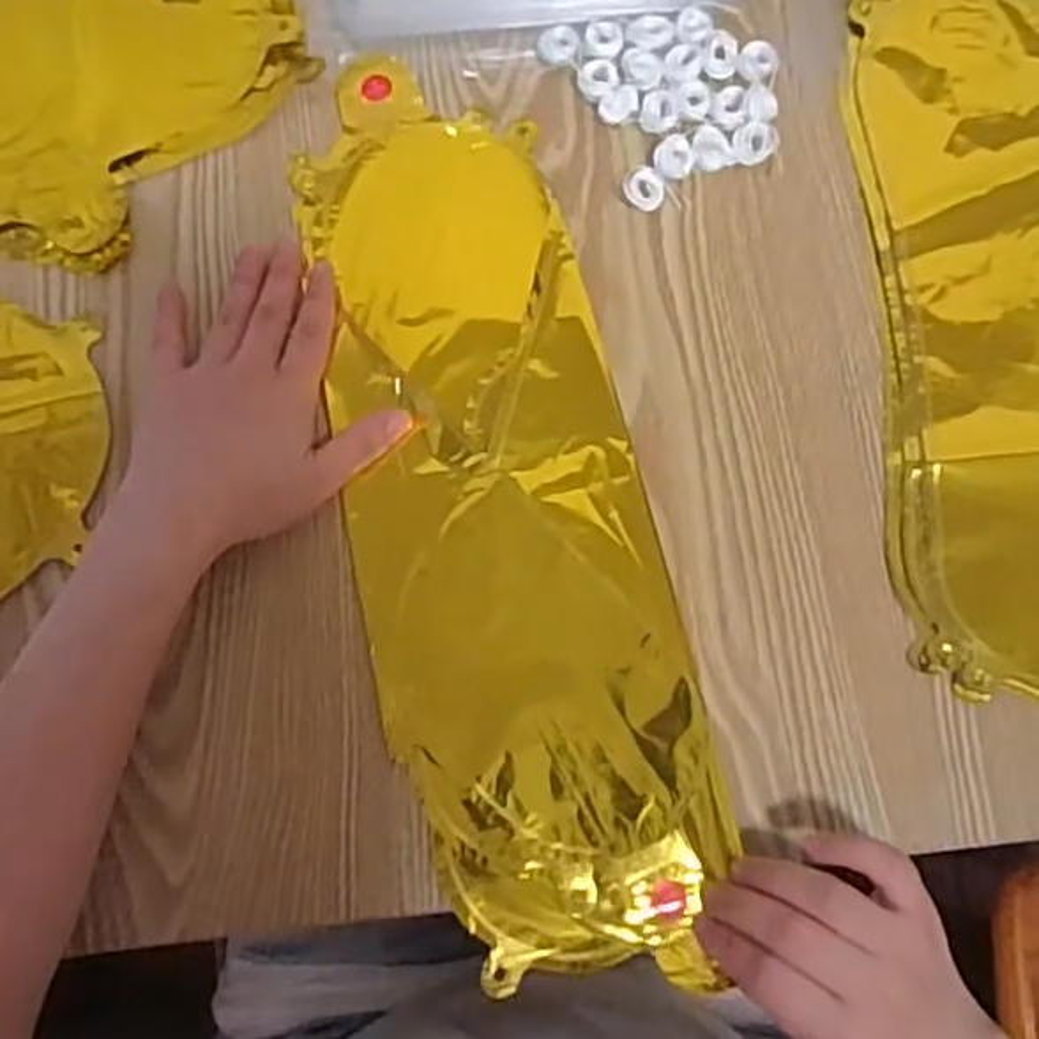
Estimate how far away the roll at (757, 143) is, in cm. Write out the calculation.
Edge pixels: (731, 143), (777, 143)
True size ≈ 2.3 cm
Size in the image = 777 - 731 = 46 px
Focal length ≈ 990 px
Depth = focal length · true size / size in the image = 990 · 2.3 / 46 = 49.5 cm
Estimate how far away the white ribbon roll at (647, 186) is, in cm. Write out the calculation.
Edge pixels: (645, 165), (645, 212)
True size ≈ 2.3 cm
Size in the image = 212 - 165 = 47 px
Depth = focal length · true size / size in the image = 990 · 2.3 / 47 = 48.4 cm
